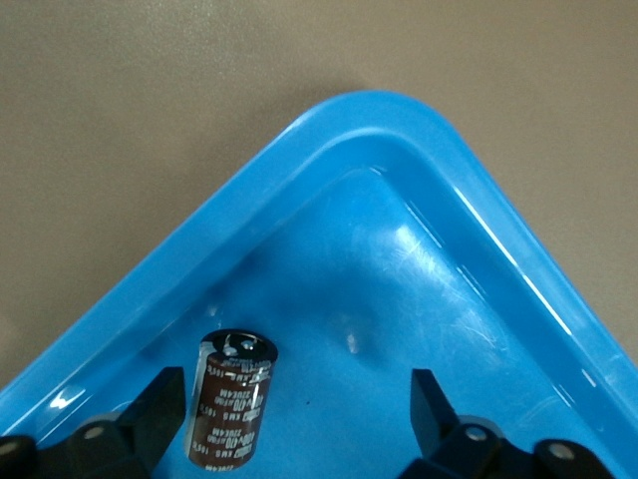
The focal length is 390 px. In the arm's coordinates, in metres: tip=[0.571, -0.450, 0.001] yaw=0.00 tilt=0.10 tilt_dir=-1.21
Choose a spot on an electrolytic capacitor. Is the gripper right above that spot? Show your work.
Electrolytic capacitor: at (230, 399)
Spot straight below the gripper: (298, 383)
Gap right in the image: about -0.023 m
Gap up in the image: about 0.011 m (measured parallel to the ground, though from here the point appears below the landing spot)
Image right, in the arm's axes = (cos(yaw), sin(yaw)) = (cos(0.00), sin(0.00)) = (1.000, 0.000)
Image up, in the arm's axes = (-sin(yaw), cos(yaw)) = (0.000, 1.000)
Move = gap right * image right + gap up * image up = -0.023 * (1.000, 0.000) + 0.011 * (0.000, 1.000) = (-0.023, 0.011) m
New position = tip + move = (0.571, -0.450) + (-0.023, 0.011) = (0.548, -0.439) m
Distance to move = sqrt((-0.023)^2 + 0.011^2) = 0.025 m
Lined up (within 0.02 m)? 0.025 >= 0.02, so no
